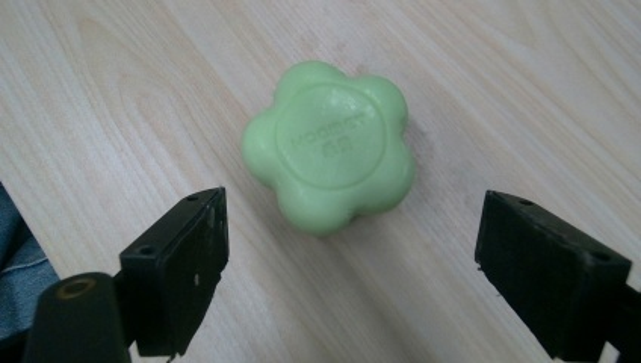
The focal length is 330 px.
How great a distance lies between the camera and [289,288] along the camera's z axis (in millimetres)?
141

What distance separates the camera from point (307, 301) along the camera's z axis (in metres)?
0.141

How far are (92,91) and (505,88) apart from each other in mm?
198

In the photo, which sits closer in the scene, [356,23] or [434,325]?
[434,325]

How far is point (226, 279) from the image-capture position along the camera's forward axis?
142mm

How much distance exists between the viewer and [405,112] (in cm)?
12.3

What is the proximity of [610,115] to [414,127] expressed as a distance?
9.3 cm

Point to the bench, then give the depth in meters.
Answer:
[529, 83], 0.157 meters

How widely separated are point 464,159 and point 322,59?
82mm

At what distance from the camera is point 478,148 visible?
0.500ft

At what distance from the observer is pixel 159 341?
6.4 cm

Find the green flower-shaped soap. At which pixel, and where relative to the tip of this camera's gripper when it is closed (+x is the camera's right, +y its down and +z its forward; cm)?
(328,156), offset (-0.6, -1.5, 0.2)

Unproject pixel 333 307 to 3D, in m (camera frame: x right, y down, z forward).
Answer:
(0.006, 0.054, 0.140)

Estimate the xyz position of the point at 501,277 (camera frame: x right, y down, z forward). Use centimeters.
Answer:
(4.7, 2.5, 8.4)

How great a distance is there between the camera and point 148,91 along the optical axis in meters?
0.157

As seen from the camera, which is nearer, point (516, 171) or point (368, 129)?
point (368, 129)

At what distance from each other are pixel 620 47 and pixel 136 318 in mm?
223

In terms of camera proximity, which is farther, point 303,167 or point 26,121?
point 26,121

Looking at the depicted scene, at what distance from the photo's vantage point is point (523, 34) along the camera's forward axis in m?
0.160
